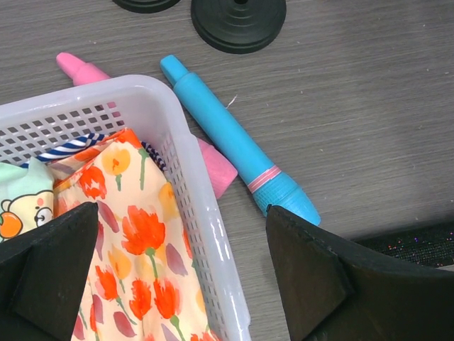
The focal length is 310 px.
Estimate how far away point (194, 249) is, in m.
0.250
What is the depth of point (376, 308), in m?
0.063
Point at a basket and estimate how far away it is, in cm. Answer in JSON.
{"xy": [6, 133], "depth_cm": 24.9}
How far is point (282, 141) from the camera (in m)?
0.339
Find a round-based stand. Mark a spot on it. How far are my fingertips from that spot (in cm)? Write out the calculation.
Where the fingertips would meet: at (181, 209), depth ≈ 14.9 cm
Round-based stand: at (237, 25), depth ≈ 34.5 cm
Ahead = object depth - fingertip depth = 34.5 - 14.9 = 19.6 cm
Right of the fingertips ≈ 6.1 cm
Down from the fingertips ≈ -18.4 cm
Straight-line distance = sqrt(ahead^2 + right^2 + down^2) = sqrt(19.6^2 + 6.1^2 + (-18.4)^2) = 27.6 cm
